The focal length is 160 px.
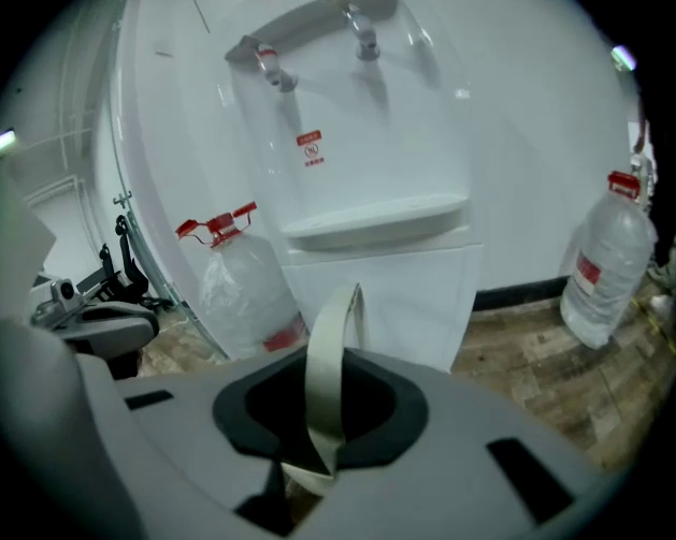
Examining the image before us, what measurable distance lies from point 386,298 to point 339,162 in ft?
0.641

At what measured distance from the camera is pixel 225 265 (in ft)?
0.832

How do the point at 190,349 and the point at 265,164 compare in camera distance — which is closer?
the point at 265,164

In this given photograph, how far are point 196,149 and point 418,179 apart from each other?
2.496 feet

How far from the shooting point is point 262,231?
1.203ft

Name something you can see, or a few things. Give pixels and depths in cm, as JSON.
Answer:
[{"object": "matt cream strap handle", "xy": [327, 362], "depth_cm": 8.6}]

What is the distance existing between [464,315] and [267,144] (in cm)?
38.2

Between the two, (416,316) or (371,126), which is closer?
(371,126)

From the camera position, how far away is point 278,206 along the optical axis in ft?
0.706

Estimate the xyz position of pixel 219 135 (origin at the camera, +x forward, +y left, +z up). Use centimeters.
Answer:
(37.1, 39.1, 45.6)

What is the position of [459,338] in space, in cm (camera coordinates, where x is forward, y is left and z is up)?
(23.6, -21.3, -11.9)

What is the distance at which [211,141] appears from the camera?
0.382 metres

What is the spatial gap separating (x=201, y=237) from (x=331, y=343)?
0.391 meters

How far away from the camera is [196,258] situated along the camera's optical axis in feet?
1.477

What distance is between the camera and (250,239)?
332 mm

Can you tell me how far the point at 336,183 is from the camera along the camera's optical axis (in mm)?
193

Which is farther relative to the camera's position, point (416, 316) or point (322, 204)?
point (416, 316)

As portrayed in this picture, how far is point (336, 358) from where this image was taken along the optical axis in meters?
0.088
